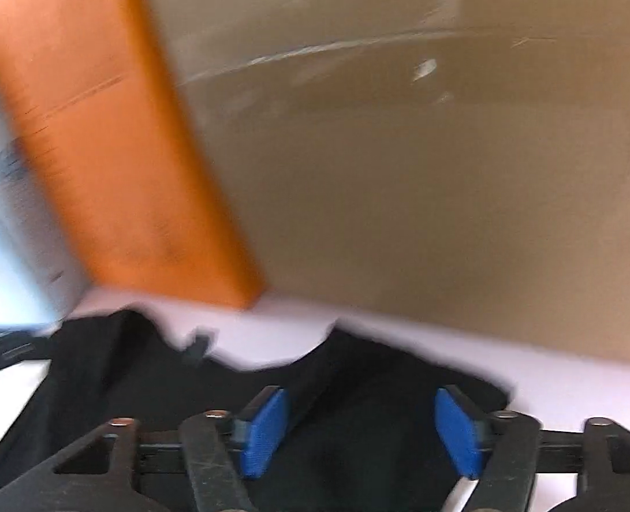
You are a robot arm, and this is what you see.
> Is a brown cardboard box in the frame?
yes
